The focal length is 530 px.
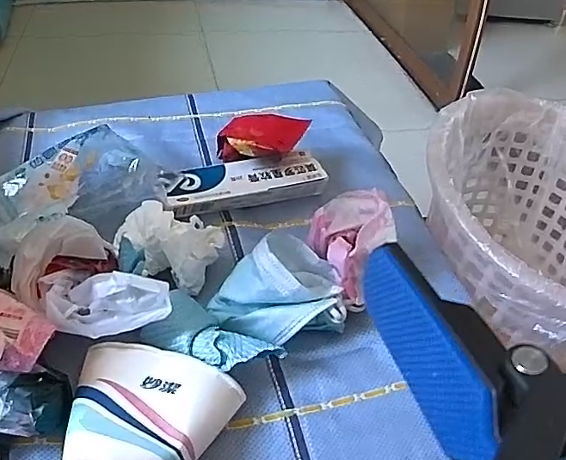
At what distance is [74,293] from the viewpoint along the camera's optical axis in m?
0.280

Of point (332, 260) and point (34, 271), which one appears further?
point (332, 260)

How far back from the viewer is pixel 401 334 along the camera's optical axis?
0.358 ft

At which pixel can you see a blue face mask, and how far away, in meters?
(275, 292), 0.316 meters

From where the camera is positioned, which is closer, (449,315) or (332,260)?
(449,315)

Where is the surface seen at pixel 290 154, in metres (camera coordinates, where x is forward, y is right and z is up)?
(0.445, 0.006, 0.063)

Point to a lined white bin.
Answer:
(542, 228)

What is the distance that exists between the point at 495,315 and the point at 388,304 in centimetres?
29.9

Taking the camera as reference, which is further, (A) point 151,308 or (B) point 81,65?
(B) point 81,65

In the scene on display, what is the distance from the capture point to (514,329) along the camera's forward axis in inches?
14.47

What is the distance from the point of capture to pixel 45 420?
9.92 inches

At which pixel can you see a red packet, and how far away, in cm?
(262, 133), 42.3 cm

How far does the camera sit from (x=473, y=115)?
0.479 metres

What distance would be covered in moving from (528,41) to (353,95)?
102.9cm

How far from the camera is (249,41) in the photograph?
1.600m

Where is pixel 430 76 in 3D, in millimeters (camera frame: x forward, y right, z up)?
(1449, 441, 413)

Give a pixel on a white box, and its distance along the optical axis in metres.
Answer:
(241, 185), 0.408 metres

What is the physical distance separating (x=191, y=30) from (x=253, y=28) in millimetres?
211

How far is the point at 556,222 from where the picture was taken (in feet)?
1.788

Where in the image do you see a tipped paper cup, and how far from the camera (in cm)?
(146,413), 25.9 cm

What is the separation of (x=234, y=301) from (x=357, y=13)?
5.779 ft

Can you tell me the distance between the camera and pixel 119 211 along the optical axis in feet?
1.282
